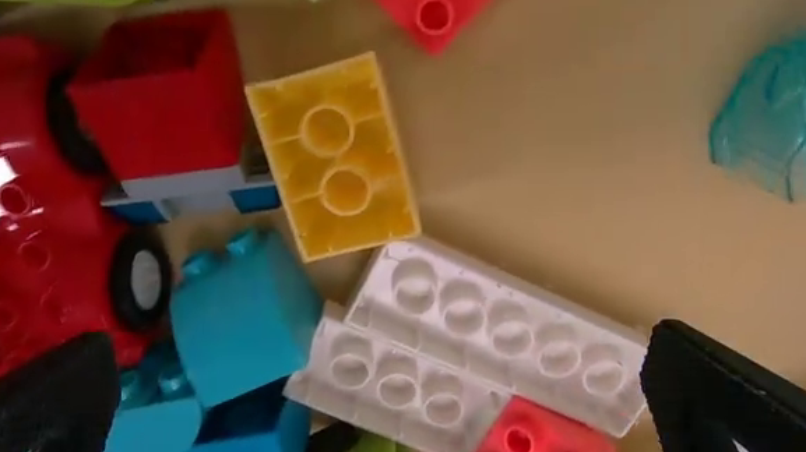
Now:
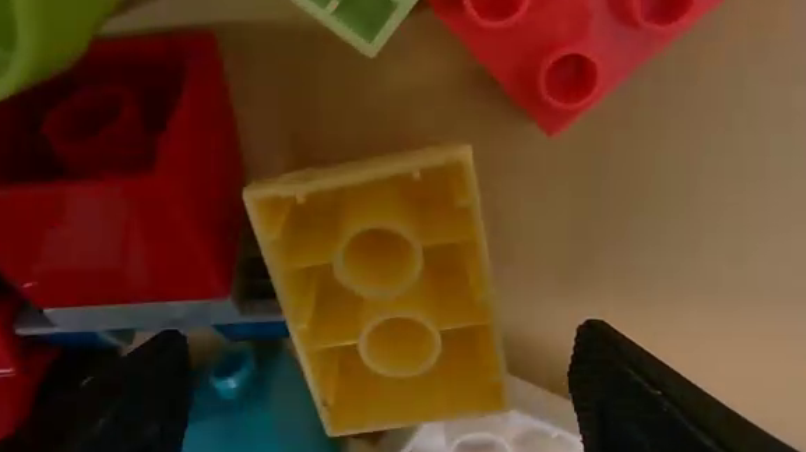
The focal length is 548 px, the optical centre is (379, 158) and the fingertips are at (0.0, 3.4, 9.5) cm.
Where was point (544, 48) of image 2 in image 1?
out of view
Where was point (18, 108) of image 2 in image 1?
[111, 50]
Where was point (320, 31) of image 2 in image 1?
[288, 2]
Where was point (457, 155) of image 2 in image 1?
[366, 56]
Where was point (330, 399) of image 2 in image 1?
[304, 233]
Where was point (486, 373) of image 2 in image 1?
[400, 207]
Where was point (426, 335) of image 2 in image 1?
[362, 185]
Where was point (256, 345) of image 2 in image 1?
[257, 223]
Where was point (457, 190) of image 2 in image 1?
[368, 78]
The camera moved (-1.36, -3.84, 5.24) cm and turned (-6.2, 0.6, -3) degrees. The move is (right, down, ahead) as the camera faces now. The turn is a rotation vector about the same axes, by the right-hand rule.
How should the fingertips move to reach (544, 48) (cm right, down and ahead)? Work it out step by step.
In image 1: out of view, so can't triangulate
Estimated depth ~ 8.1 cm
Right of the camera = (x - centre x) * depth / focal length = (544 - 379) * 8.1 / 548 = 2.4 cm
Down from the camera = (y - centre y) * depth / focal length = (48 - 158) * 8.1 / 548 = -1.6 cm
From the fingertips = (right, down, depth) - fingertips = (2.4, -1.6, 8.1) - (0.0, 3.4, 9.5) = (2.4, -5.0, -1.4) cm
Between the fingers? no
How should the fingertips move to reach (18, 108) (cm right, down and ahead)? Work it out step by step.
In image 1: (111, 50)
Lens distortion: small
Without the rotation = (111, 50) rotated by (6.2, -0.6, 3) degrees = (104, -29)
Shift in y = -29 - 108 = -137 px
Pixels from centre = -29 - 158 = -187 px
Depth = (focal length * move down - pixels from centre * move ahead) / shift = (548 * (-3.84) - (-187) * 5.24) / (-137) = (-2104.32 - (-979.88)) / (-137) = -1124.44 / (-137) = 8.2 cm
Right of the camera = (x - centre x) * depth / focal length = (18 - 379) * 8.2 / 548 = -5.4 cm
Down from the camera = (y - centre y) * depth / focal length = (108 - 158) * 8.2 / 548 = -0.7 cm
From the fingertips = (right, down, depth) - fingertips = (-5.4, -0.7, 8.2) - (0.0, 3.4, 9.5) = (-5.4, -4.1, -1.3) cm
Between the fingers? no
